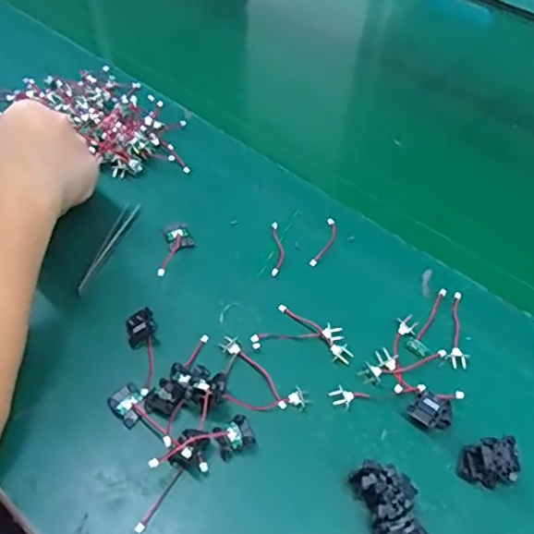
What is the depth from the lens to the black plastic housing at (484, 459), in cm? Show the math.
Opposite edges: (456, 466), (520, 466)
Real span parallel to the image plane: about 4.0 cm
Span in the image = 520 - 456 = 64 px
Focal length: about 560 px
Depth = focal length * real span / span in the image = 560 * 4.0 / 64 = 35.0 cm
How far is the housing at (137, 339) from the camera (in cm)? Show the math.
Opposite edges: (134, 312), (149, 388)
Real span parallel to the image plane: about 5.4 cm
Span in the image = sqrt((149 - 134)^2 + (388 - 312)^2) = 77 px
Depth = focal length * real span / span in the image = 560 * 5.4 / 77 = 39.3 cm
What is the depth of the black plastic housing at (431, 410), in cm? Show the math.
Opposite edges: (404, 411), (452, 411)
Real span parallel to the image plane: about 3.1 cm
Span in the image = 452 - 404 = 48 px
Depth = focal length * real span / span in the image = 560 * 3.1 / 48 = 36.2 cm
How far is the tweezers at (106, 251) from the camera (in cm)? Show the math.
Opposite edges: (138, 204), (78, 295)
Real span parallel to the image plane: about 9.0 cm
Span in the image = sqrt((138 - 78)^2 + (295 - 204)^2) = 109 px
Depth = focal length * real span / span in the image = 560 * 9.0 / 109 = 46.2 cm
